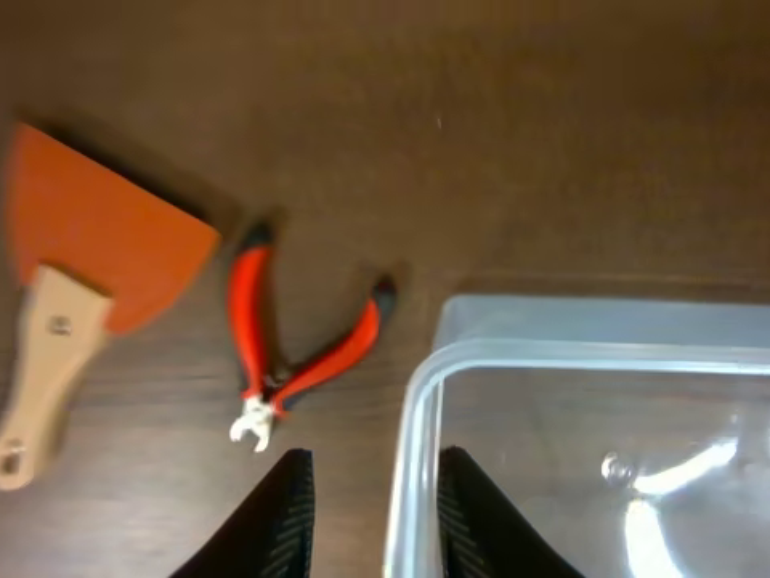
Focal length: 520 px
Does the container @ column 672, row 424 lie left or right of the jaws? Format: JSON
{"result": "right"}
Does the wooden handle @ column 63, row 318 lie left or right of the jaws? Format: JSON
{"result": "left"}
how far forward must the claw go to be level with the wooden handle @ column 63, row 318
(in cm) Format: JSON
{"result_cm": 14.6}
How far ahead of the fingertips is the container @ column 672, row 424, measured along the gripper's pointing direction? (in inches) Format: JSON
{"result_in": 4.6}
